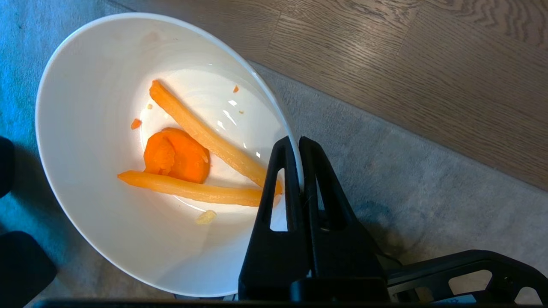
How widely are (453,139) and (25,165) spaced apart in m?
1.388

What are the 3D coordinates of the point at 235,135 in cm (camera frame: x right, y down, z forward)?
(-2.1, -1.0, 14.1)

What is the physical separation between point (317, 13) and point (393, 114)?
31.6 cm

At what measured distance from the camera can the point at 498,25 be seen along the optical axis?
606 mm

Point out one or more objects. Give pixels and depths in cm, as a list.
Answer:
- scraps [175,155]: 14.6 cm
- white dish [94,193]: 13.8 cm

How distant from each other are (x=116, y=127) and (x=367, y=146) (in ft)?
2.177

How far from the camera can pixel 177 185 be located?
0.145 m

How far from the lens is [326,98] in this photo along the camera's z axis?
719mm

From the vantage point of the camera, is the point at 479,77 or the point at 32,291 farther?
the point at 32,291

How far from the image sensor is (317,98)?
723 mm

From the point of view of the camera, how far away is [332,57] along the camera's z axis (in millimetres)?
695

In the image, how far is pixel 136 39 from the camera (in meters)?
0.112

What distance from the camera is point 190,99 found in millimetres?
140

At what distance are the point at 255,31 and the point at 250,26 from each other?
0.058 ft

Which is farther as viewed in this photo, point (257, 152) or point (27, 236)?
point (27, 236)

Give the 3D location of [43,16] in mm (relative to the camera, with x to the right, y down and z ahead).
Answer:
(-716, -427, 845)

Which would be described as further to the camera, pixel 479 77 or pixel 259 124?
pixel 479 77

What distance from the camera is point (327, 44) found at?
69.0 centimetres
